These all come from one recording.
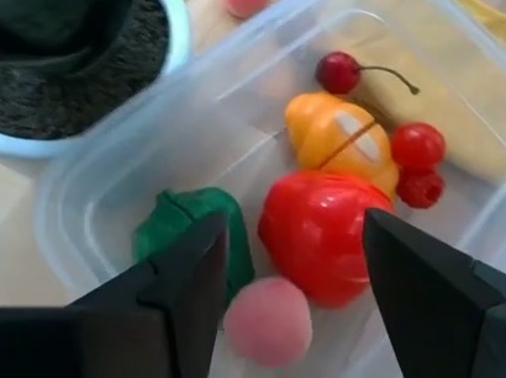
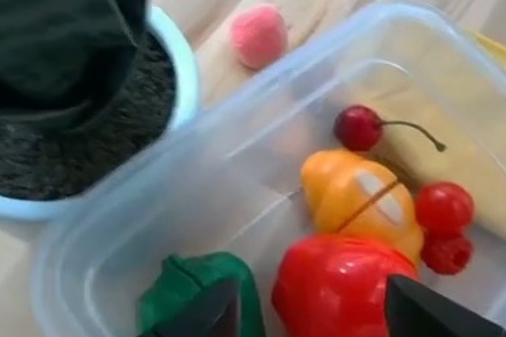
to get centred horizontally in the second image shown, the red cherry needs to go left.
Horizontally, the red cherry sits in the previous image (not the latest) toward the right.
